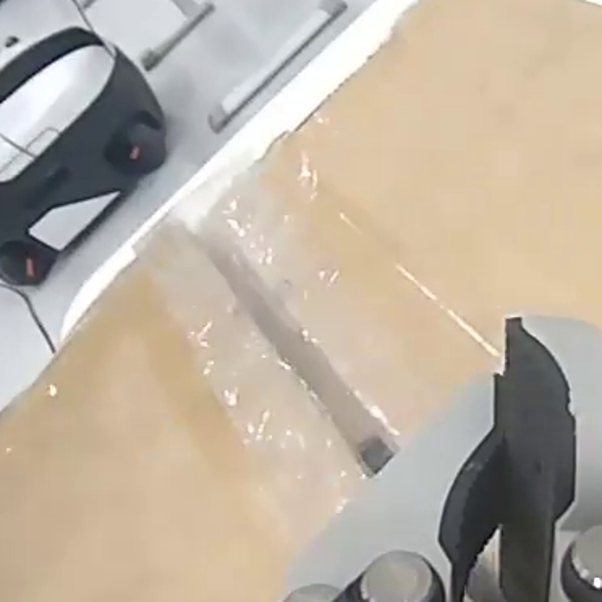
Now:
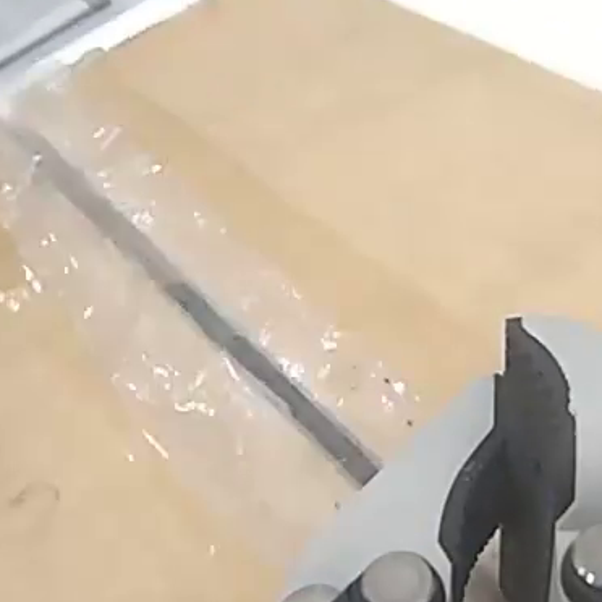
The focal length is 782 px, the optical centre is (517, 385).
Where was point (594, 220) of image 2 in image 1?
out of view
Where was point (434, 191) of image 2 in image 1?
out of view
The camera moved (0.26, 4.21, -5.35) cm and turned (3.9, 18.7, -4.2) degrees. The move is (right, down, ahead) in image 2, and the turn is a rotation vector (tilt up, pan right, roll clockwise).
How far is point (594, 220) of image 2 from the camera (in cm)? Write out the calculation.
In image 1: out of view, so can't triangulate
Estimated depth ≈ 18.7 cm
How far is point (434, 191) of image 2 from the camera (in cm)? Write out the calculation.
In image 1: out of view, so can't triangulate
Estimated depth ≈ 20.2 cm
